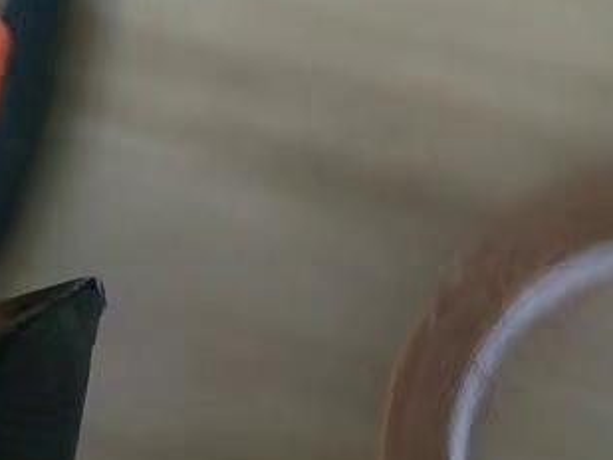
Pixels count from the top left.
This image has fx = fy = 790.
Where along the depth axis is pixel <435, 292>, counting from the camera? -> Its depth is about 14.9 centimetres.
Along the viewing direction, how far away is pixel <179, 284>? -> That's 14.9 centimetres.
Does the gap between the lens and pixel <481, 60> exceed 29 centimetres? Return a boolean. -> False
How far apart are pixel <78, 163> and pixel <576, 96> in real space, point to point? -> I get 9.8 centimetres.
